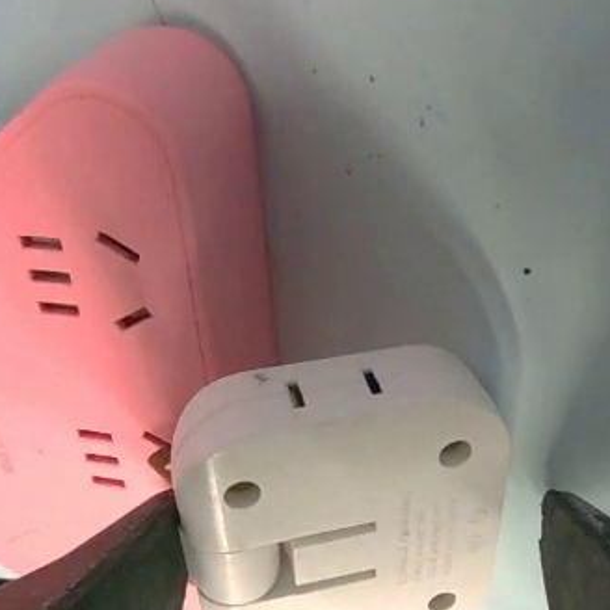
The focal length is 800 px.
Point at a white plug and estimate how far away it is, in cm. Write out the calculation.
Position in the image: (343, 452)
Endpoints: (183, 538), (506, 479)
Size in pixels = √((506 − 183)² + (538 − 479)²) = 328 px
True size ≈ 5.5 cm
Depth = focal length × true size / size in pixels = 800 × 5.5 / 328 = 13.4 cm
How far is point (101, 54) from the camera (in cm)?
12.5
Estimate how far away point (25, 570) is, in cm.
19.6
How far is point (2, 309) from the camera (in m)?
0.141
